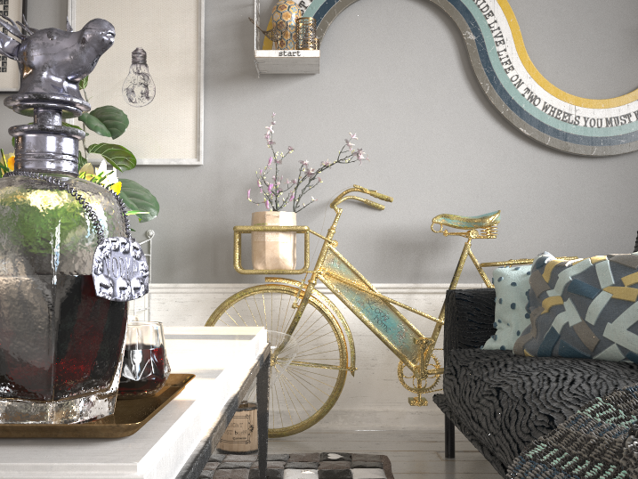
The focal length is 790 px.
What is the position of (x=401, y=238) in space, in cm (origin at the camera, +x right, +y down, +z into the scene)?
(35, -1, 330)

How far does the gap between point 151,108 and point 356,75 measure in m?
0.88

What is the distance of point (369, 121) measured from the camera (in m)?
3.32

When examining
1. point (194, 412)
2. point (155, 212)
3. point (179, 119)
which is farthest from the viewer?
point (179, 119)

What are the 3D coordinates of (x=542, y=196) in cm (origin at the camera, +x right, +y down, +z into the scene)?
(94, -18, 331)

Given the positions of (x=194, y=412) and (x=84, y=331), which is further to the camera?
(x=194, y=412)

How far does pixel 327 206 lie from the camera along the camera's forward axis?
331cm

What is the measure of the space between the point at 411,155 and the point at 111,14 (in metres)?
1.41

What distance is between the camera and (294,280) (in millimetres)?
3096

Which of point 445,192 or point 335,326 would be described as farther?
point 445,192

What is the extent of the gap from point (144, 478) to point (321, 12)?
2947 millimetres

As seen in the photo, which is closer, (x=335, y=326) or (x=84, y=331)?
(x=84, y=331)

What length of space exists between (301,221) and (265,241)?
306mm

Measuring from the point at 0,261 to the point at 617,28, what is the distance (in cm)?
321

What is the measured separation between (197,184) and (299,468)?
1316 mm

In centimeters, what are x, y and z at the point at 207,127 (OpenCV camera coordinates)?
(-47, -47, 332)

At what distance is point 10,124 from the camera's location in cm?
332

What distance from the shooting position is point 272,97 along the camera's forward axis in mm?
3325

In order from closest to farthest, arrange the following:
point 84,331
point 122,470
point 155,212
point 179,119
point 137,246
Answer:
1. point 122,470
2. point 84,331
3. point 137,246
4. point 155,212
5. point 179,119

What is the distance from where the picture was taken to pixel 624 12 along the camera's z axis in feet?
11.0

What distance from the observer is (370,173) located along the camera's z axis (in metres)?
3.31

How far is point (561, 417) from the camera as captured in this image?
1.54 m

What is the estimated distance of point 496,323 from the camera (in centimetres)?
256
